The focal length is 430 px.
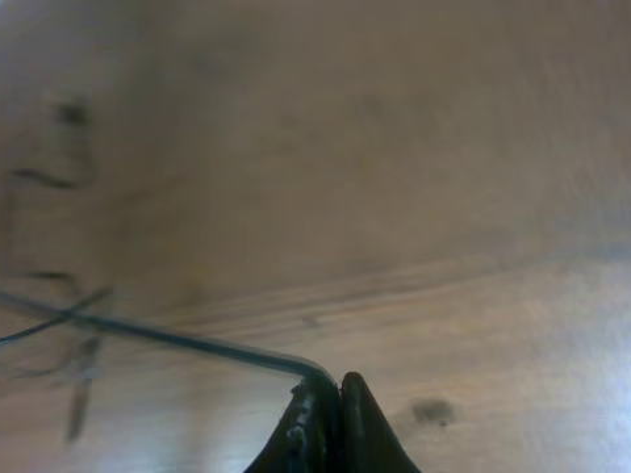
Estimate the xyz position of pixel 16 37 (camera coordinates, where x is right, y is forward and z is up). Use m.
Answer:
(-0.317, 0.469, 0.212)

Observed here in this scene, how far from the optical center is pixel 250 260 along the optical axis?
384 mm

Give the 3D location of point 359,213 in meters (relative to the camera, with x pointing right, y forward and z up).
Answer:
(0.036, 0.344, 0.019)

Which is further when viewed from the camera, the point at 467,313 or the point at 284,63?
the point at 284,63

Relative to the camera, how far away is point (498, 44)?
0.974 feet

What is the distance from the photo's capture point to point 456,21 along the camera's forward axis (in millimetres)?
306

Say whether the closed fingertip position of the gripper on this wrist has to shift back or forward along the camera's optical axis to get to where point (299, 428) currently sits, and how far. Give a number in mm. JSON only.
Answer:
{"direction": "back", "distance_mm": 28}

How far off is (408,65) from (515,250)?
161mm

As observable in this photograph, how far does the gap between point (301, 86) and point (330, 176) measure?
0.261 ft

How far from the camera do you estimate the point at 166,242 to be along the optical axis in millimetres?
416

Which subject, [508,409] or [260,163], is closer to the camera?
[508,409]

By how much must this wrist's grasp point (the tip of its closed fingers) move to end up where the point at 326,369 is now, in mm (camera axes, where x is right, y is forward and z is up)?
(5, 270, -79)

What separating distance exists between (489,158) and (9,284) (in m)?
0.52

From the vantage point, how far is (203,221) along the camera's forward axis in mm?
399

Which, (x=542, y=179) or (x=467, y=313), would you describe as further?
(x=467, y=313)

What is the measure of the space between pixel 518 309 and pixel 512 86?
162 millimetres

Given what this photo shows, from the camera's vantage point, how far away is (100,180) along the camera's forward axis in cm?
44.0

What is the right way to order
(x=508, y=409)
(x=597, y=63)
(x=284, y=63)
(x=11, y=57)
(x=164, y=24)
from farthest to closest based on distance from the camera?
(x=11, y=57)
(x=164, y=24)
(x=284, y=63)
(x=508, y=409)
(x=597, y=63)

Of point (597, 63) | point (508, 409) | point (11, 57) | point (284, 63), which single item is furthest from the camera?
point (11, 57)

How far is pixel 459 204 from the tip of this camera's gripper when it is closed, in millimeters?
250

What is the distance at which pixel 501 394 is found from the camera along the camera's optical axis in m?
0.31

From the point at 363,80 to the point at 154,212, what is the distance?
0.23 meters

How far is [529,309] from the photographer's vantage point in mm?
302

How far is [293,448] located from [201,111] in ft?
1.23

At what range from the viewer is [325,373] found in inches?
14.40

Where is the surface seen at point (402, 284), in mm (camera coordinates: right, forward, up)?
(70, 335, -38)

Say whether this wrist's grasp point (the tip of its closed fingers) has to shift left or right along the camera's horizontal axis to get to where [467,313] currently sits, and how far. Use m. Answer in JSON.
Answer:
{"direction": "right", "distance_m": 0.110}
